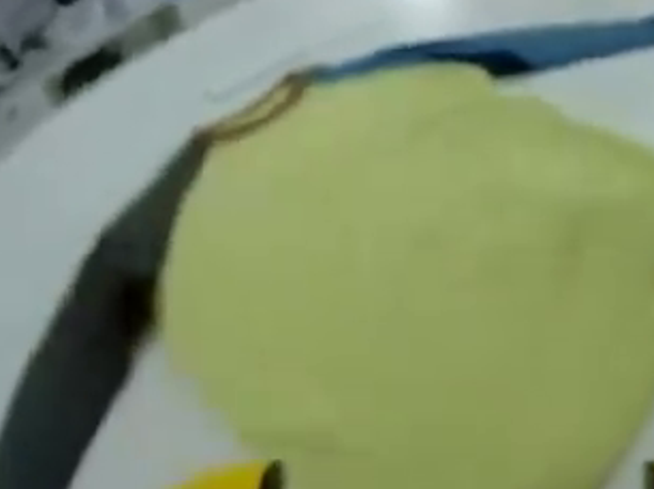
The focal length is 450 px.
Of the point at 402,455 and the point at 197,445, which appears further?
the point at 197,445

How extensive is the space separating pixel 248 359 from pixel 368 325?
0.06 meters

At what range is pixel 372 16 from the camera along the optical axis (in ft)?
2.01

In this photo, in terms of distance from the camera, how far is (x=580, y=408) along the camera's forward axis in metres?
0.15

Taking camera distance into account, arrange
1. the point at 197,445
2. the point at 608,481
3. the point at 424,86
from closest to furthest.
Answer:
the point at 608,481, the point at 197,445, the point at 424,86

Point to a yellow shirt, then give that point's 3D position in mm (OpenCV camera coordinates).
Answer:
(419, 332), at (43, 41, 206)

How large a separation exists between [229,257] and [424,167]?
14.1 cm

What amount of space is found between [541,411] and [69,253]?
407 millimetres

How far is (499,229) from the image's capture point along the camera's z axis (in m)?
0.24

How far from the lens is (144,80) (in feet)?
2.43

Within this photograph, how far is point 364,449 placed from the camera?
0.571 feet

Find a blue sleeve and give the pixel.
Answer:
[507,48]

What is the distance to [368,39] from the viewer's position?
0.53m

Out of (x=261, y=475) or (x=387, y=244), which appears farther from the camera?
(x=387, y=244)

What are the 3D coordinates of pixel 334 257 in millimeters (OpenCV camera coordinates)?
(4, 7, 260)

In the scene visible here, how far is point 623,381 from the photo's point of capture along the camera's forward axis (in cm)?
15.4

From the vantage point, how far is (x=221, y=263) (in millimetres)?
289

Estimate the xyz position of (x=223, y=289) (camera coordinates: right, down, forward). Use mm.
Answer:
(-64, 26, 270)

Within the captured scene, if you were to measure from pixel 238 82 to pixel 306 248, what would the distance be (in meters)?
0.36
